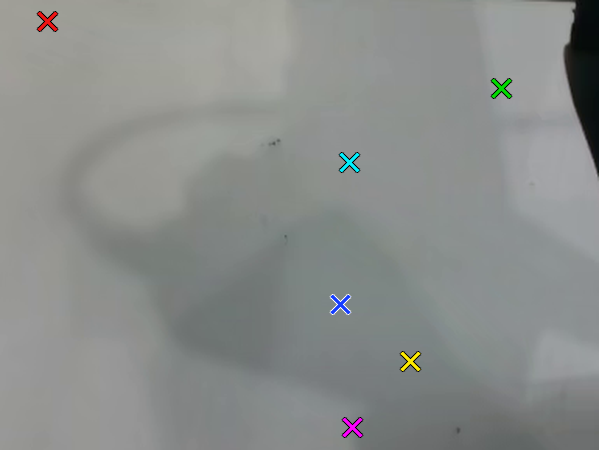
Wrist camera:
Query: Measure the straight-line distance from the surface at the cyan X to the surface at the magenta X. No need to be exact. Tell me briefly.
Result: ~3 in
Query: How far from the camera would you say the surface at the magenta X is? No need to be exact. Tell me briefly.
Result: Close to 10 in.
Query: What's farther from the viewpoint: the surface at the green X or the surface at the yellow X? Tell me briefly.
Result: That's the surface at the green X.
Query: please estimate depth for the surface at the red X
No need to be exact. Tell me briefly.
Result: I'd estimate 12 in.
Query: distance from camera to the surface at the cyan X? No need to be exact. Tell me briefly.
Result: The depth is 12 in.
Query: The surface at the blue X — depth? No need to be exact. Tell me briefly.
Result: Estimated at 11 in.
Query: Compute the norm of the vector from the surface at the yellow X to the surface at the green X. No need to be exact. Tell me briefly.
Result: 4 in or so.
